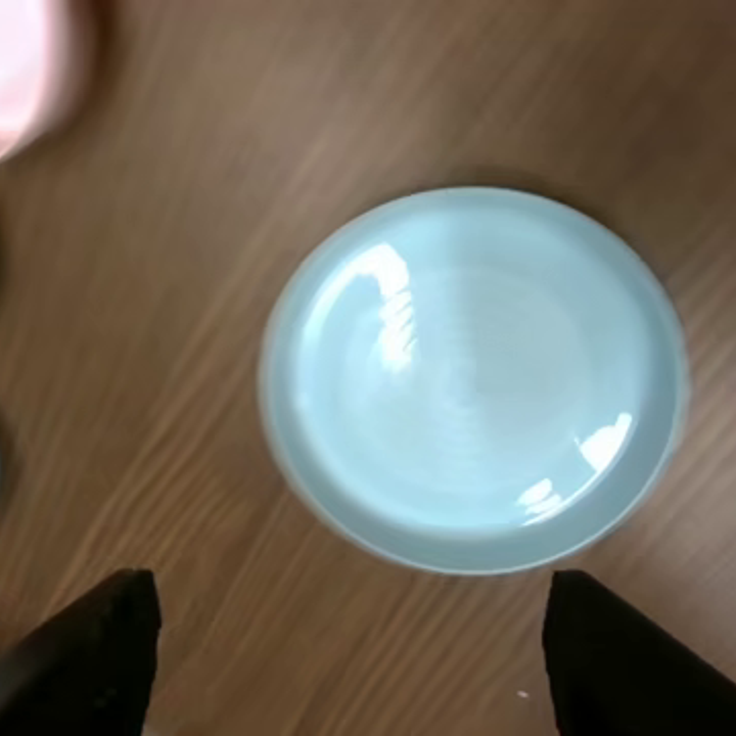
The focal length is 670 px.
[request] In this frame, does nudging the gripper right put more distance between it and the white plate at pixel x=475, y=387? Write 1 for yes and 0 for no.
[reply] 0
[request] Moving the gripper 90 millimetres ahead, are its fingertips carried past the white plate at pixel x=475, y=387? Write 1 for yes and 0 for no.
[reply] 0
